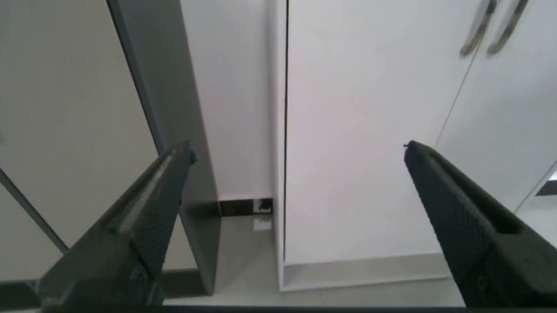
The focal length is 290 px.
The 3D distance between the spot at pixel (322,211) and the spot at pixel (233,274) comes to 36.5 centimeters.
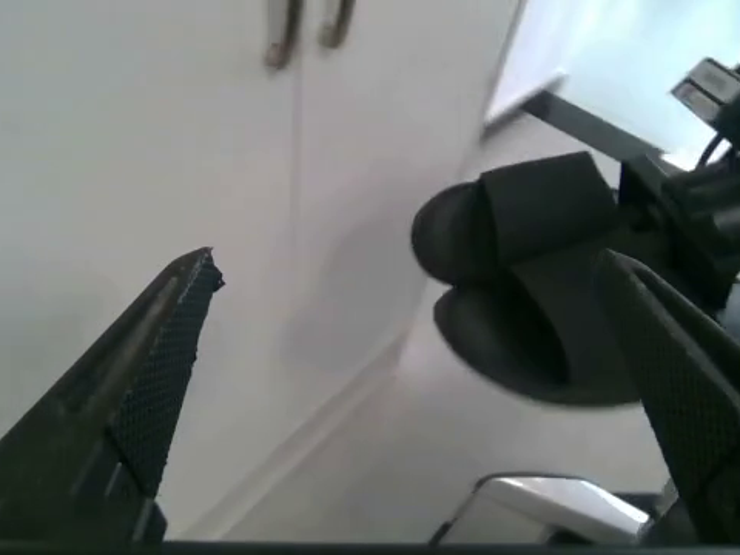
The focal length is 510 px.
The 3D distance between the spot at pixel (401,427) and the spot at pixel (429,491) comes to 10.6 centimeters.
